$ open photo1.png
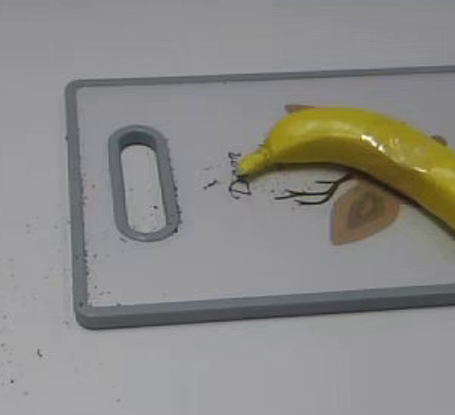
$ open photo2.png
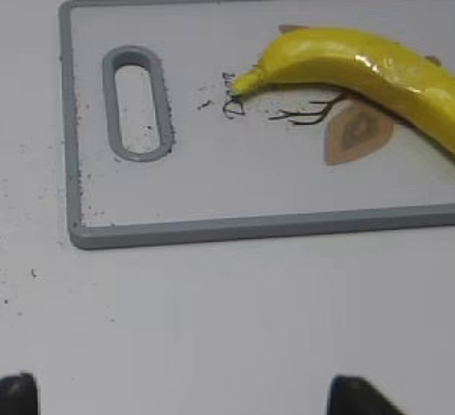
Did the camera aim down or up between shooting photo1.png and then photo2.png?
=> down
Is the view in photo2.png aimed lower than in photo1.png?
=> yes
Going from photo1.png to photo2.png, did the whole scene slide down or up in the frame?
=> up
